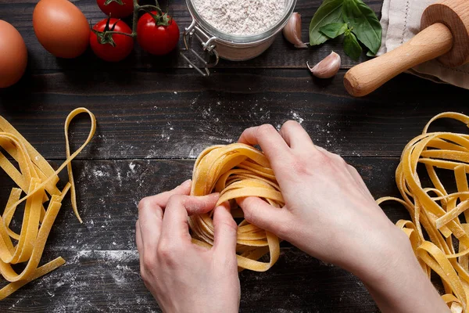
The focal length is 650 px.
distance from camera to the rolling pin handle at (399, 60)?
It's roughly 54.6 cm from the lens.
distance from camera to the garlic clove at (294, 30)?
It's roughly 57.6 cm from the lens.
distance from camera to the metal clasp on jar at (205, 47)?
It's roughly 53.9 cm from the lens.
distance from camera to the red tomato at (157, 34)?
It's roughly 55.3 cm from the lens.
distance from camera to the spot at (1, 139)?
It's roughly 57.0 cm from the lens.
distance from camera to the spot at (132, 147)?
It's roughly 58.7 cm from the lens.
